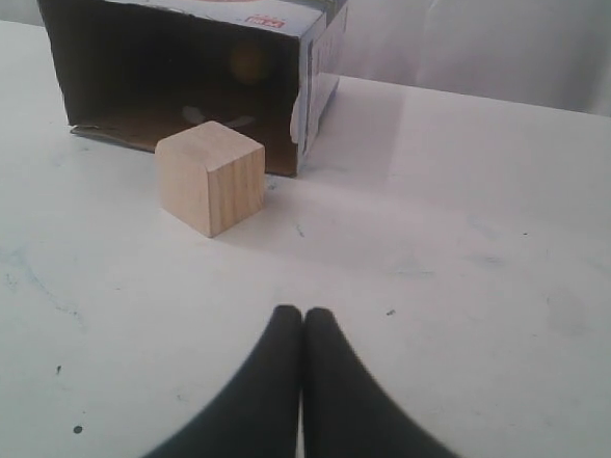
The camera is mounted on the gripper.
What's farther from the viewpoint: the yellow tennis ball located at column 247, row 61 or the cube located at column 208, row 174? Answer in JSON.
=> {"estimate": "yellow tennis ball"}
How far from the camera would you say the spot at pixel column 545, row 384 is? (in centimetres) Answer in JSON.
=> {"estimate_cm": 31.3}
In this picture, how far from the camera is the spot at pixel column 68, row 49? (in centimetres) Answer in JSON.
=> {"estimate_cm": 46.9}
Depth-wise, which is further back, the box located at column 321, row 72 or the spot at pixel column 565, row 399? Answer in JSON.
=> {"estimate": "box located at column 321, row 72"}
The spot at pixel column 44, row 258 is it farther from camera than the spot at pixel column 312, row 22? Answer in JSON.
=> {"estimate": false}
Of the spot at pixel column 519, row 219 and the spot at pixel column 593, row 100, which has the smaller depth? Answer in JSON.
=> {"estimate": "spot at pixel column 519, row 219"}
